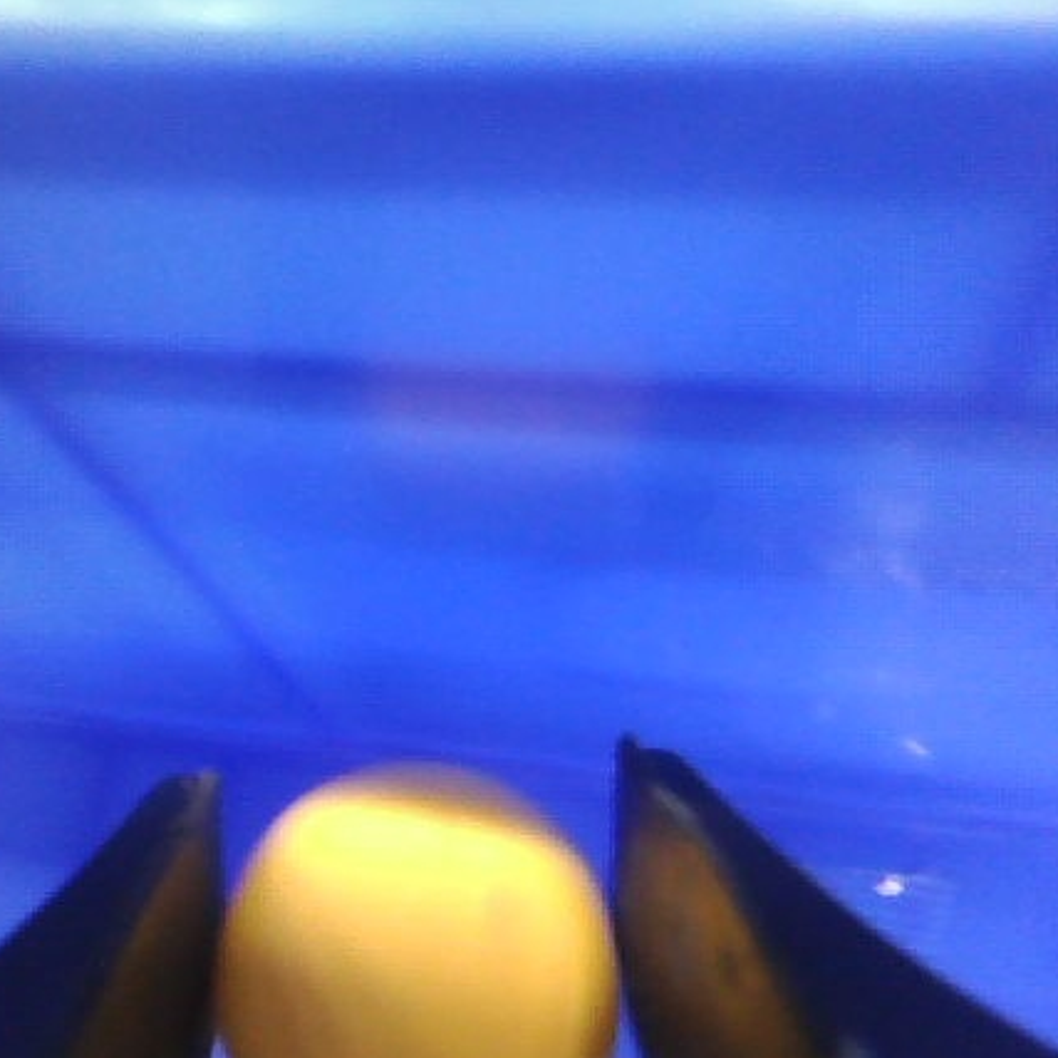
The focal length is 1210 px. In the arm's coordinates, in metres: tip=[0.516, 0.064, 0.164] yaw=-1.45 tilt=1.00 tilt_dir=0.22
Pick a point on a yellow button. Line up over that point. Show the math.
Yellow button: at (422, 947)
Where the gripper would land: (418, 854)
Offset right in the image ≈ 0.002 m
Offset up in the image ≈ -0.012 m
Image right, in the arm's axes = (cos(yaw), sin(yaw)) = (cos(-1.45), sin(-1.45)) = (0.121, -0.993)
Image up, in the arm's axes = (-sin(yaw), cos(yaw)) = (0.993, 0.121)
Move = offset right × image right + offset up × image up = 0.002 × (0.121, -0.993) + (-0.012) × (0.993, 0.121) = (-0.012, -0.003) m
New position = tip + move = (0.516, 0.064) + (-0.012, -0.003) = (0.504, 0.061) m
Length of the move = √((-0.012)² + (-0.003)²) = 0.012 m
Lined up before moving (within 0.02 m)? 0.012 < 0.02, so yes
